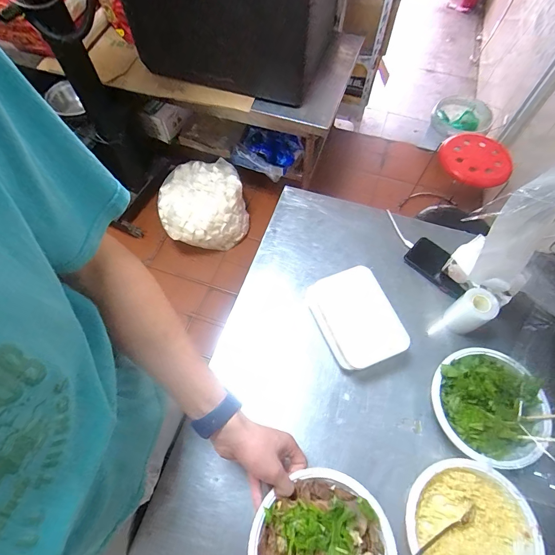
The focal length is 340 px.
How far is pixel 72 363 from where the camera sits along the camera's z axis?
0.287 metres

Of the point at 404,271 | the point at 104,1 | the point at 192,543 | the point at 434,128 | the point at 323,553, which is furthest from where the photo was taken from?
the point at 434,128

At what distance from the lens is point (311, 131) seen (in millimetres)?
1328

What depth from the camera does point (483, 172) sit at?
4.480ft

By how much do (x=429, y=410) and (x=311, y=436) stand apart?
0.660 feet

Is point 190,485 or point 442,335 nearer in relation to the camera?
point 190,485

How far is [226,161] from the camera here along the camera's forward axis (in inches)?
63.55

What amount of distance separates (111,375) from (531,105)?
2.219 metres

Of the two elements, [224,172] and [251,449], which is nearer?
[251,449]

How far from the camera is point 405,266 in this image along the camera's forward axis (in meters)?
0.700

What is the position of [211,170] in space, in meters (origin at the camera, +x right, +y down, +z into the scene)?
(-0.304, -0.489, 1.565)

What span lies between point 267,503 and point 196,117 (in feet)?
5.551

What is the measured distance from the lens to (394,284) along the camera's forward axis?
67.9 centimetres

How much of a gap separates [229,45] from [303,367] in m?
1.238

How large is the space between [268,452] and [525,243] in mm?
457

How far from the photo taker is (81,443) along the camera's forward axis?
29.2cm

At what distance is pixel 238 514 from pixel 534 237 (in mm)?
579

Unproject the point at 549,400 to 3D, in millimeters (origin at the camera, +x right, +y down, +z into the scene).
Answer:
(410, 185, 514)

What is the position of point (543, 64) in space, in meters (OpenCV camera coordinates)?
(1.367, -1.095, 1.754)

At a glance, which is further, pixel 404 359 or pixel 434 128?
pixel 434 128

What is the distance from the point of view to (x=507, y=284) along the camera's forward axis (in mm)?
581

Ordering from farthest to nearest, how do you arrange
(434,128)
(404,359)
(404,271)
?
(434,128) > (404,271) > (404,359)

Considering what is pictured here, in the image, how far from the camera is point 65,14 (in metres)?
1.027
